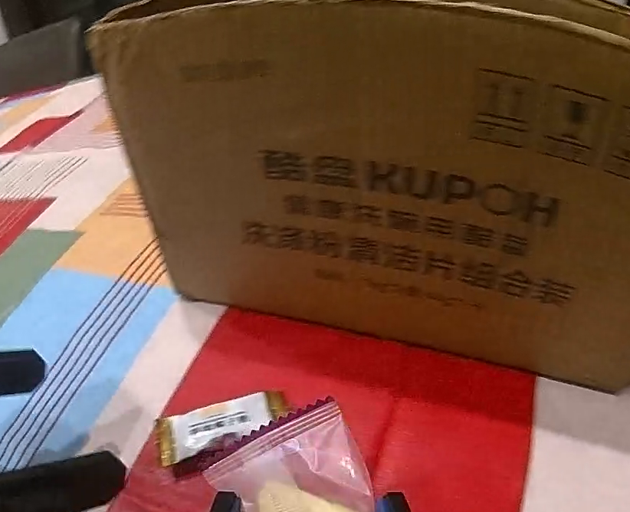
Q1. At what distance from the camera does pixel <351, 442> appear, in mm? Use a full sentence.
A1. The distance between the lens and pixel <351, 442> is 121 mm.

Q2. Which sits in front relative to the camera, pixel <178, 202> or pixel <573, 268>? Use a full sentence.
A2. For pixel <178, 202> versus pixel <573, 268>, closer to the camera is pixel <573, 268>.

Q3. How far back from pixel <369, 109> is pixel <165, 257> along the optical axis, in mm? Use a full sentence.
A3. In this image, pixel <165, 257> is behind pixel <369, 109> by roughly 84 mm.

Q4. In terms of distance from the camera, does pixel <358, 85> exceed pixel <510, 381>? True or false?
A4. false

Q5. Between pixel <178, 202> and pixel <165, 257>, what's the distance, in mm? Use a full sentence.
A5. Between pixel <178, 202> and pixel <165, 257>, the distance is 41 mm.

Q6. Estimate how far pixel <351, 442> lies from pixel <510, 381> in the physical scene. Give it in mm. Use a full sentence.
A6. Going straight from pixel <510, 381> to pixel <351, 442> covers 107 mm.

Q7. what is distance between pixel <369, 109> and pixel <358, 85>
Give it in mm. Use a full sentence.
A7. The distance of pixel <369, 109> from pixel <358, 85> is about 8 mm.

